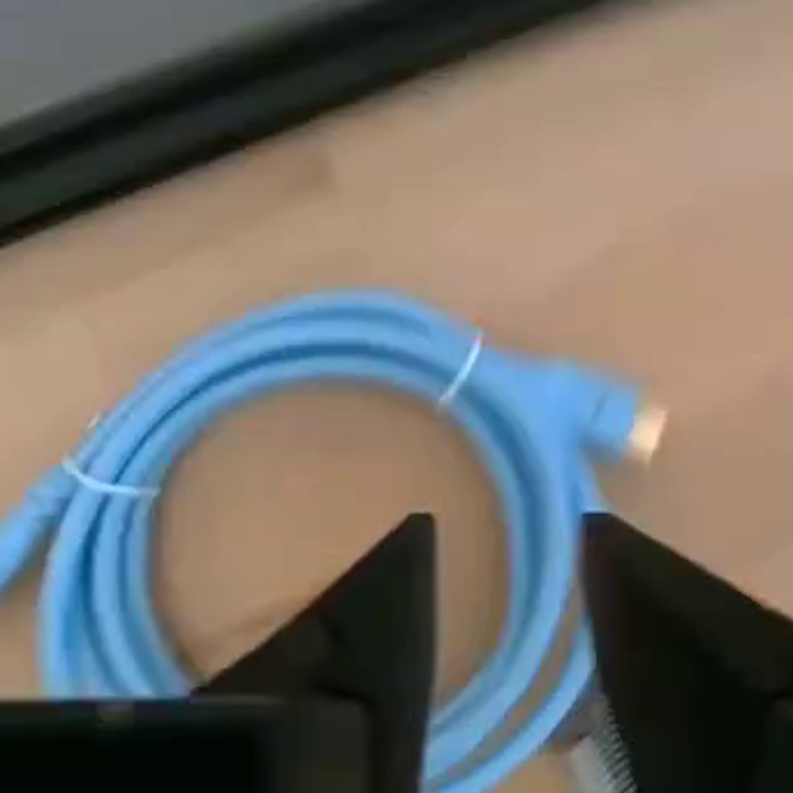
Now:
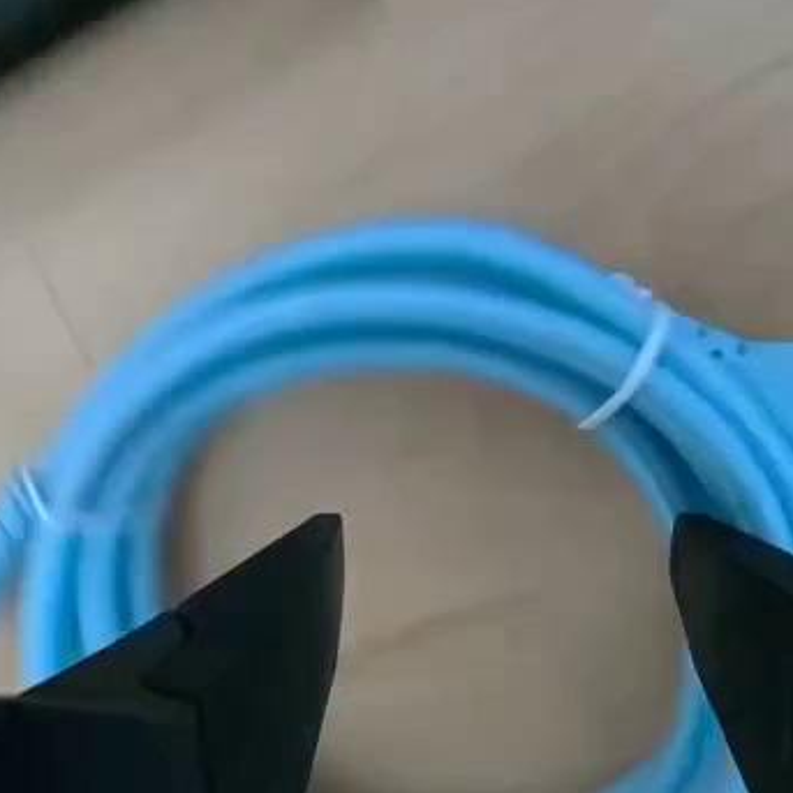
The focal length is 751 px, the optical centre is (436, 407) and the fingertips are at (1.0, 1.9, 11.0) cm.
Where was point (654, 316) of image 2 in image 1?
[475, 329]
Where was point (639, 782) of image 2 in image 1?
[489, 672]
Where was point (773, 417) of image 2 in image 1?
[538, 386]
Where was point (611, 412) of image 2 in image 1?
[455, 393]
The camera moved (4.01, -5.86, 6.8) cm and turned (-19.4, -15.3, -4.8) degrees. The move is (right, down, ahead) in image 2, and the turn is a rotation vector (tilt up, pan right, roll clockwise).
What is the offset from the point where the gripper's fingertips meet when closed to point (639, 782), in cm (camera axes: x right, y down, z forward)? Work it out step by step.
Same point in image 1: (489, 672)
Lens distortion: small
Corrected for the turn = (489, 672) rotated by (19.4, 15.3, 4.8) degrees = (679, 425)
Disparity in y = 425 - 782 = -357 px
Pixels from centre = 425 - 407 = 18 px
Depth = (focal length × move down - pixels from centre × move ahead) / disparity = (751 × (-5.86) - 18 × 6.8) / (-357) = (-4400.86 - 122.4) / (-357) = -4523.26 / (-357) = 12.7 cm
Right of the camera = (x - centre x) × depth / focal length = (639 - 436) × 12.7 / 751 = 3.4 cm
Down from the camera = (y - centre y) × depth / focal length = (782 - 407) × 12.7 / 751 = 6.3 cm
From the fingertips = (right, down, depth) - fingertips = (3.4, 6.3, 12.7) - (1.0, 1.9, 11.0) = (2.4, 4.4, 1.7) cm
Between the fingers? no
